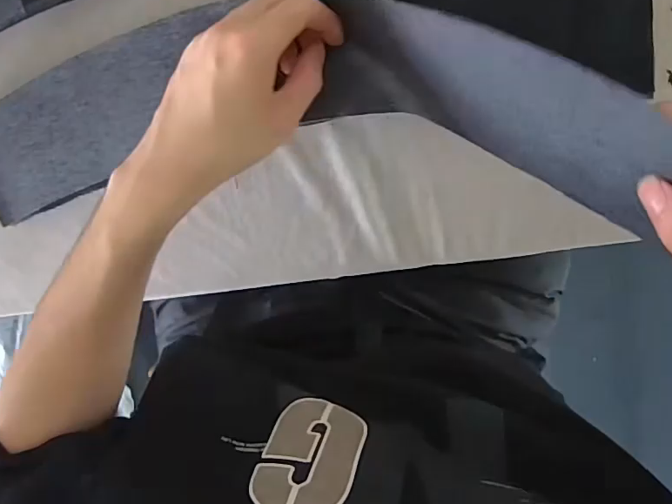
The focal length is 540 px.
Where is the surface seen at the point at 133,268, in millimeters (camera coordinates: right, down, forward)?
(-107, 8, 270)

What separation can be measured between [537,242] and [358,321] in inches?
5.83

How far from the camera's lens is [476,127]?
28.1cm

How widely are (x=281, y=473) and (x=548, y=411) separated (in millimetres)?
182

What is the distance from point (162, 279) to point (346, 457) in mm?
195

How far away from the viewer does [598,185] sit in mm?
235

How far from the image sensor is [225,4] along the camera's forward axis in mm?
303

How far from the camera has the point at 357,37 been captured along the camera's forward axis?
0.297 m

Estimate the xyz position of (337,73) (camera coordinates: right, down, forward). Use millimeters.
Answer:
(0, -108, 314)

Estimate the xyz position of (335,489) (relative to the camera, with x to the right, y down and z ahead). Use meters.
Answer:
(-0.002, 0.125, 0.263)

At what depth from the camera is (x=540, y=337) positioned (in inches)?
18.41

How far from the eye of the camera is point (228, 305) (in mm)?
449

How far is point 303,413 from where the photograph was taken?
0.320m

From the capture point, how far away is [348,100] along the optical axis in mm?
320

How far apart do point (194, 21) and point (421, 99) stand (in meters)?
0.149

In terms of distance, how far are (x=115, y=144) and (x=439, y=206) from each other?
0.226 metres

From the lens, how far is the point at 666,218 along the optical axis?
0.194 meters
